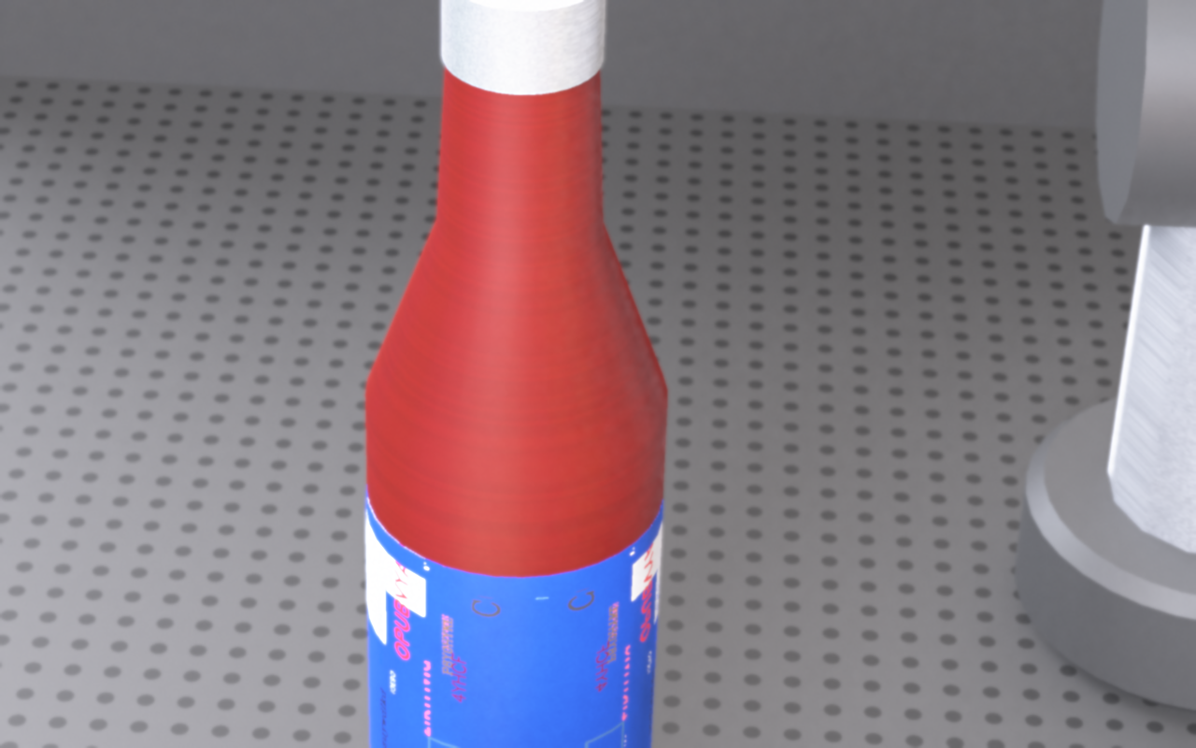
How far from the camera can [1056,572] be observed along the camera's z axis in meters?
0.768

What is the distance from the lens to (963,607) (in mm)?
797

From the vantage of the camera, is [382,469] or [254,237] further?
[254,237]

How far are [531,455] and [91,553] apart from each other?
0.235m

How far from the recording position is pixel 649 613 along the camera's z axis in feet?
2.119

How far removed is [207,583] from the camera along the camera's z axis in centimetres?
79.6

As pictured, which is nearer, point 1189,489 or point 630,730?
point 630,730

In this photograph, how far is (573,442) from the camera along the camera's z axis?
604mm

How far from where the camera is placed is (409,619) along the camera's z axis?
632 millimetres

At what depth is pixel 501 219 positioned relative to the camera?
0.587 m

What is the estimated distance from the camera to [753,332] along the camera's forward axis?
896 mm

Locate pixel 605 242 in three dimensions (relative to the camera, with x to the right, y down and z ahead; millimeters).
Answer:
(2, -25, 605)

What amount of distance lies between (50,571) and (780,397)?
0.205 m

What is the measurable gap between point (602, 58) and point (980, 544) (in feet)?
0.904

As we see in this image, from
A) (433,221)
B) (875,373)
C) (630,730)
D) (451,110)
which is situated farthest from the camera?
(433,221)

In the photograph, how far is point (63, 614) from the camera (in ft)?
2.572

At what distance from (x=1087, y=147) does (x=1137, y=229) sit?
0.048 meters

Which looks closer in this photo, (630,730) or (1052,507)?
(630,730)

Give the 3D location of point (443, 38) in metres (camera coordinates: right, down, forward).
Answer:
(-0.028, -0.061, 0.578)

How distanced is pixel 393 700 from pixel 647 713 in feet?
0.178

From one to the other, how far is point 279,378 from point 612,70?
180 mm

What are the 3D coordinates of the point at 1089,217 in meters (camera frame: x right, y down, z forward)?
(0.147, -0.047, 0.952)

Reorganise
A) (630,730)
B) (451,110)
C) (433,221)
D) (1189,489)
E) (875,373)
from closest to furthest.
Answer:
(451,110) < (630,730) < (1189,489) < (875,373) < (433,221)
